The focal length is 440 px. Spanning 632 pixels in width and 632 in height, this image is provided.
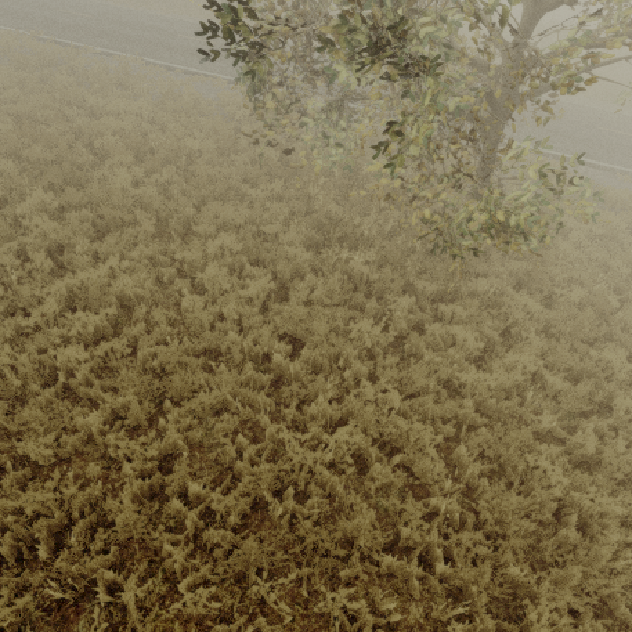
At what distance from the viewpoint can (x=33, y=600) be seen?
434cm

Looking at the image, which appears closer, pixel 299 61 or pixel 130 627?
pixel 130 627

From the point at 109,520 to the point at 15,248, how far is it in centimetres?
554

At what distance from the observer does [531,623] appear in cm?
449

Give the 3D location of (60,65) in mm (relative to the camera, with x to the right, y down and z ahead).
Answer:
(-8694, -8512, 15278)

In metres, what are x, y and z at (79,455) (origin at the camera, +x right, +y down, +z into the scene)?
(-2.91, 1.72, 5.48)

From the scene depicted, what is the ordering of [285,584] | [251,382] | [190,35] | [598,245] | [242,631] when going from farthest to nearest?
[190,35] → [598,245] → [251,382] → [285,584] → [242,631]

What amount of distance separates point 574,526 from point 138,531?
5.23 m

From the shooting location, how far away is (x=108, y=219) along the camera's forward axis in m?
8.39

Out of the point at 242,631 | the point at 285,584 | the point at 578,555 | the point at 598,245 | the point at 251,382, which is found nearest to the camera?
the point at 242,631

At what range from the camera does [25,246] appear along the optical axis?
8.07 metres

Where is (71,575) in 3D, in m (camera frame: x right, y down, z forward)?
(-2.37, 2.52, 4.30)

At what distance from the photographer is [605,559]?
4.67 meters

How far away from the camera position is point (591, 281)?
30.4 ft

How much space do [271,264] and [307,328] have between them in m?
1.49

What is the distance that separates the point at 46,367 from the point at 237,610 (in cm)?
404

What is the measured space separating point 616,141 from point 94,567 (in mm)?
19332

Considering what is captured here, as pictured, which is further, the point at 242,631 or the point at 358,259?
the point at 358,259

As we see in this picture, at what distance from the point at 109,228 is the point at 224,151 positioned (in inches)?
169

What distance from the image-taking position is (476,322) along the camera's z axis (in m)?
7.94

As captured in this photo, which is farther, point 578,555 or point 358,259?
point 358,259

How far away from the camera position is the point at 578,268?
957 centimetres

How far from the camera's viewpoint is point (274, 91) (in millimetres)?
8427
